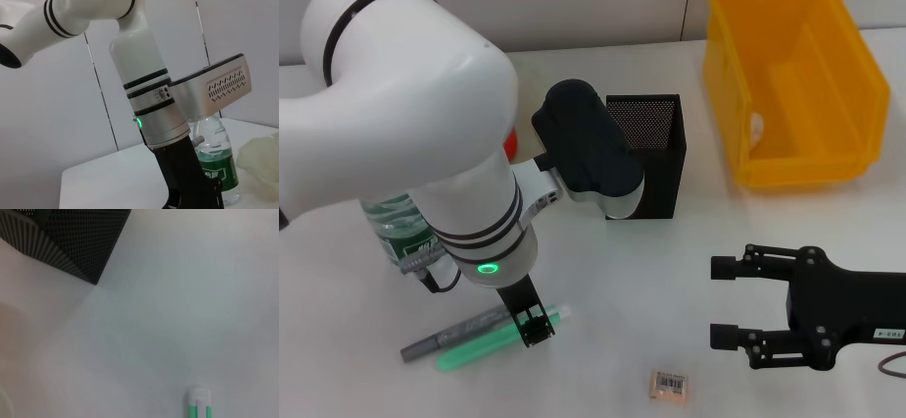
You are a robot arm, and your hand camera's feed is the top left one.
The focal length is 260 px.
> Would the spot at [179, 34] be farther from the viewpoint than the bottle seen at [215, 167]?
yes
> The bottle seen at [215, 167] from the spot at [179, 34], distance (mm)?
605 mm
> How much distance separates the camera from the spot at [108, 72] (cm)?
87.5 cm
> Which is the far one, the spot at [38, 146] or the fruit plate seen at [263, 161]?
the spot at [38, 146]
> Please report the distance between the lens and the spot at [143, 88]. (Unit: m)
0.311 m
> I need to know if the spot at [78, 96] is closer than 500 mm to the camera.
no
